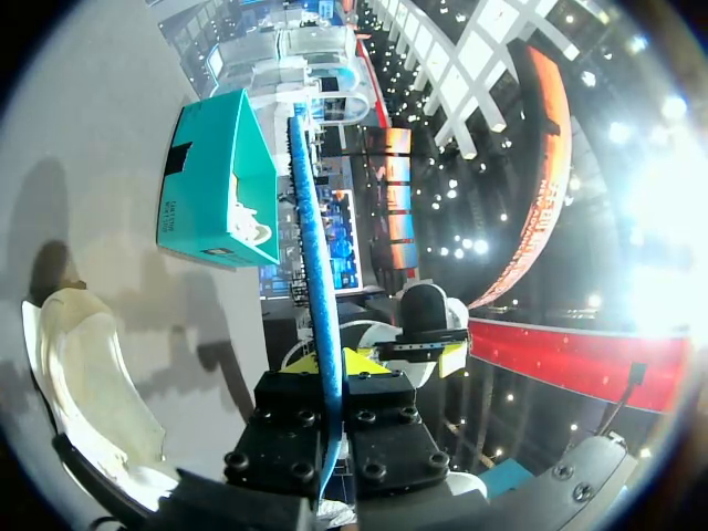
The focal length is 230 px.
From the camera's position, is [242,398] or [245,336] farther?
[245,336]

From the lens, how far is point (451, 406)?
5.244 m

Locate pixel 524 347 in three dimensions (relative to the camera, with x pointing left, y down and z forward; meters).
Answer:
(-2.900, 1.352, 2.817)

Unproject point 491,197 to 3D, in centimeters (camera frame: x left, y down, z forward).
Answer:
(-304.6, -141.8, 410.0)

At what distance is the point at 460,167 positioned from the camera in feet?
15.966

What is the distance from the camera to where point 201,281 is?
438 millimetres

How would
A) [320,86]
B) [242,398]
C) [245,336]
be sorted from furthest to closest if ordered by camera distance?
[320,86] → [245,336] → [242,398]

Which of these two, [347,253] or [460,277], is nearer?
[460,277]

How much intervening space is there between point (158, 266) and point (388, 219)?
20.743 ft

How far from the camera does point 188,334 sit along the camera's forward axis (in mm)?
354

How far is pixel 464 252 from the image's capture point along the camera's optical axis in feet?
16.633

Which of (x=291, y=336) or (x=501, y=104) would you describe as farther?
(x=501, y=104)

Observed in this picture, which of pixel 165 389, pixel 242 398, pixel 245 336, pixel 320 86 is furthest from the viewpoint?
pixel 320 86

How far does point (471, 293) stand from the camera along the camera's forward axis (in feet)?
15.807

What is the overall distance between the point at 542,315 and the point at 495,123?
3663 millimetres

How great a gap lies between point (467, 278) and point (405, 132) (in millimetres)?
4659

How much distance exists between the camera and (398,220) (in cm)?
634.2

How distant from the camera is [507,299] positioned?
393.3 centimetres

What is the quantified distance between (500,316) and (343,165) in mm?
5520

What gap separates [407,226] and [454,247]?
1526 mm

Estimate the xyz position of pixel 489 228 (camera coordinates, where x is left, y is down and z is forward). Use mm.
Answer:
(-3029, -774, 4272)

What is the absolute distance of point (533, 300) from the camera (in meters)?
3.246

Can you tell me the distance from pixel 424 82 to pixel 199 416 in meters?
7.898
